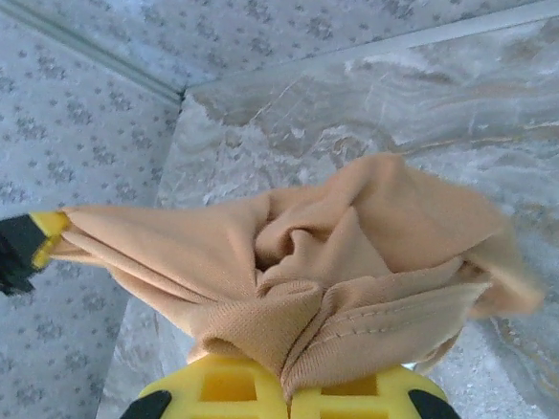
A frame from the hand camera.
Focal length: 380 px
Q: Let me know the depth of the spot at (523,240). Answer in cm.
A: 32.0 cm
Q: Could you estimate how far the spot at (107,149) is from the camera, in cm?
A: 74.9 cm
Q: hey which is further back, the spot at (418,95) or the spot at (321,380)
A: the spot at (418,95)
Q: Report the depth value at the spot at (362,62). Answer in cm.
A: 48.8 cm
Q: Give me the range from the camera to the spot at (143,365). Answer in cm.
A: 64.0 cm
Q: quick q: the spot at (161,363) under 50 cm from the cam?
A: no
